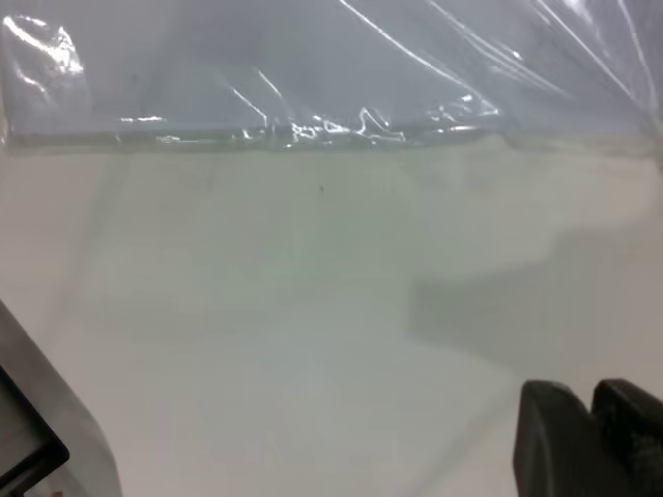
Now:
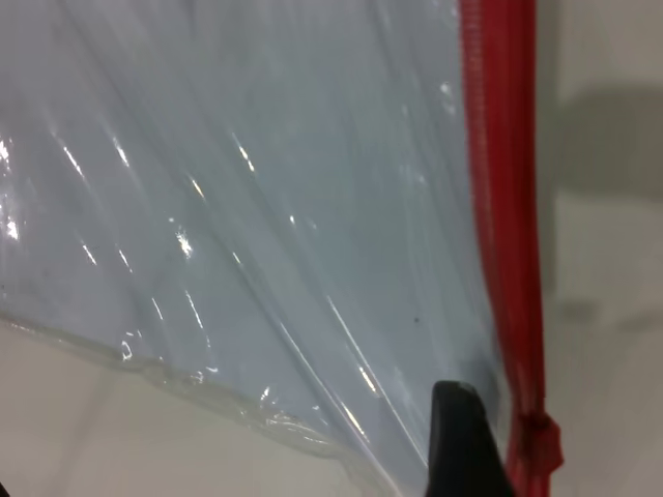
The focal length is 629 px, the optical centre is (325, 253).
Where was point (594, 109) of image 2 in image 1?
out of view
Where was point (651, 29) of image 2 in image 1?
out of view
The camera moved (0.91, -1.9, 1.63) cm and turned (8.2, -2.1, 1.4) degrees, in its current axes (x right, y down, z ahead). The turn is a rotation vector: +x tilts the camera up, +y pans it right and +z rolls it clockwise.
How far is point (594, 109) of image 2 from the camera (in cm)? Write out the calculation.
In image 1: out of view, so can't triangulate
Depth ~ 17.0 cm
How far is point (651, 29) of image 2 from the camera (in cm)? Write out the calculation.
In image 1: out of view, so can't triangulate
Depth ~ 16.4 cm
